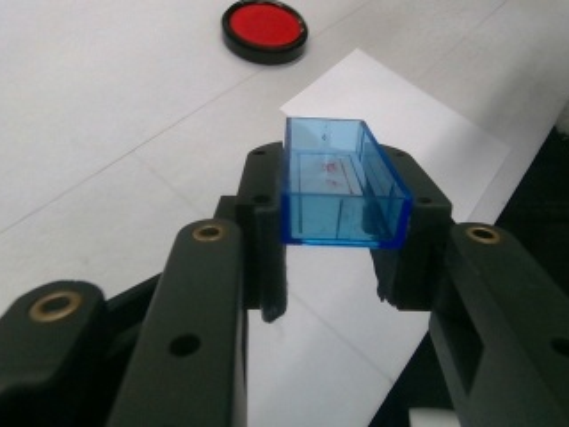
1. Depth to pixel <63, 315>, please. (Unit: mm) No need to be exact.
58 mm.
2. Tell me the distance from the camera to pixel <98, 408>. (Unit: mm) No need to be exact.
57 mm.
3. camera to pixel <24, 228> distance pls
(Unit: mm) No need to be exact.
204 mm.
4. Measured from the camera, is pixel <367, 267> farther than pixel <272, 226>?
Yes.
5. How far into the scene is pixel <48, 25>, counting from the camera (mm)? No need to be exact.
288 mm.
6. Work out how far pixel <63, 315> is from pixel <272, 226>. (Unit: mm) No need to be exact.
42 mm.
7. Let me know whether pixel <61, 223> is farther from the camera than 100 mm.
Yes.
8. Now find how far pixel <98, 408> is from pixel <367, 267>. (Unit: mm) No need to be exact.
178 mm.
